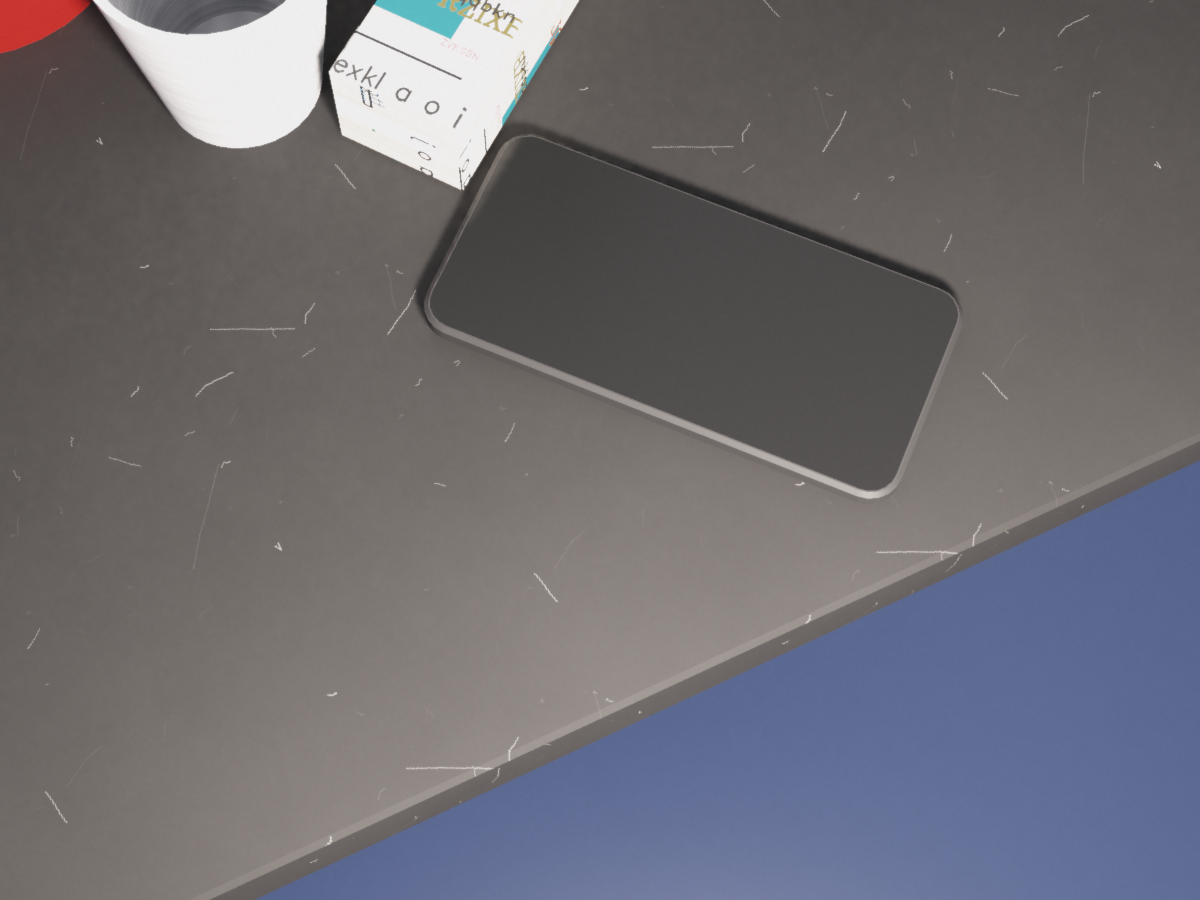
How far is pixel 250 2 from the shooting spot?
681 millimetres

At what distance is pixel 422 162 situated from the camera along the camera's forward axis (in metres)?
0.661

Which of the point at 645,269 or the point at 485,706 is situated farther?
the point at 645,269

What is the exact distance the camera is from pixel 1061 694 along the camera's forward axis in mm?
1367

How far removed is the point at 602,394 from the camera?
24.86 inches

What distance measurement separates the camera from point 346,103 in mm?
650

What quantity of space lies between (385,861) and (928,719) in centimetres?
37.3

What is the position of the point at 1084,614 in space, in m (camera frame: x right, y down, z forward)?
(0.332, 0.113, 1.388)

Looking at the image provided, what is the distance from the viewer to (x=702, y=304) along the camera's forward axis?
64.2 cm

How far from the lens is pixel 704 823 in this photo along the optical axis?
1.332 meters

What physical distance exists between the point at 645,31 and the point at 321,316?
0.492 ft

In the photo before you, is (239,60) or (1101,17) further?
(1101,17)

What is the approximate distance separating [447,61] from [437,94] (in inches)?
0.49

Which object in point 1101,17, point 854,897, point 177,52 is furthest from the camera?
point 854,897

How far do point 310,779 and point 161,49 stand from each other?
22.0 centimetres

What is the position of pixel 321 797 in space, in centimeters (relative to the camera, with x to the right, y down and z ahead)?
(-8.1, 10.1, 59.0)

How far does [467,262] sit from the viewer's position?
646mm
